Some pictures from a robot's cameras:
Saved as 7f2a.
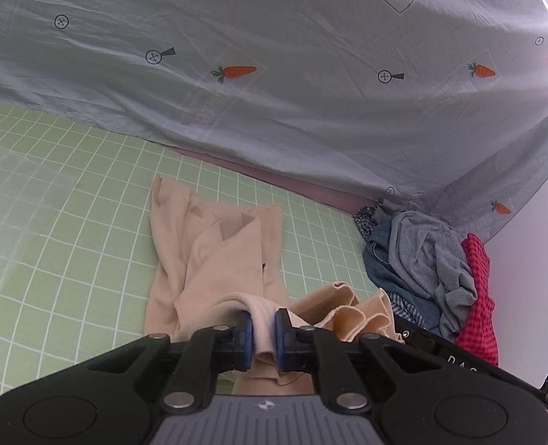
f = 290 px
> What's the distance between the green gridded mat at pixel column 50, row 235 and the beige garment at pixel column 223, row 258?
Approximately 23.1 centimetres
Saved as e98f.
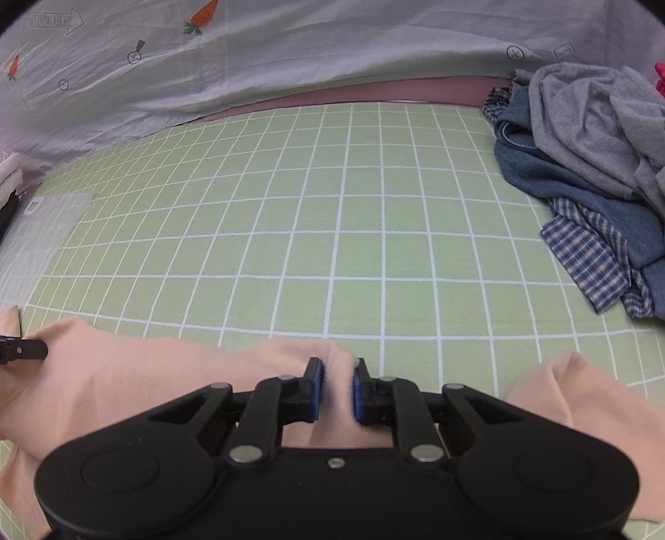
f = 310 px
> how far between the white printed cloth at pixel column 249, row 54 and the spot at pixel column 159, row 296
Approximately 37.4 centimetres
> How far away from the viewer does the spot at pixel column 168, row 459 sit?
Approximately 4.8 centimetres
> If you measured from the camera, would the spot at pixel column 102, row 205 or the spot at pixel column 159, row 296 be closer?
The spot at pixel column 159, row 296
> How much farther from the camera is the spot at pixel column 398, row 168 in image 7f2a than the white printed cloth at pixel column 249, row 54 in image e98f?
29.4 centimetres
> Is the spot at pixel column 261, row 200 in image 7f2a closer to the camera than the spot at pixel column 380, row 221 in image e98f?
No
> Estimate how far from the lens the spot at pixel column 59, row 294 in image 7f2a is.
Approximately 25.2 centimetres
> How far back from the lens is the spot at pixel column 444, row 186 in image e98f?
Approximately 28.0 centimetres
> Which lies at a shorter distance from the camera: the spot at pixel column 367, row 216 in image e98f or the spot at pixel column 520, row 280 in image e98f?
The spot at pixel column 520, row 280 in image e98f
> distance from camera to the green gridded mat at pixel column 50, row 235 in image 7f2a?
Approximately 28.7 centimetres
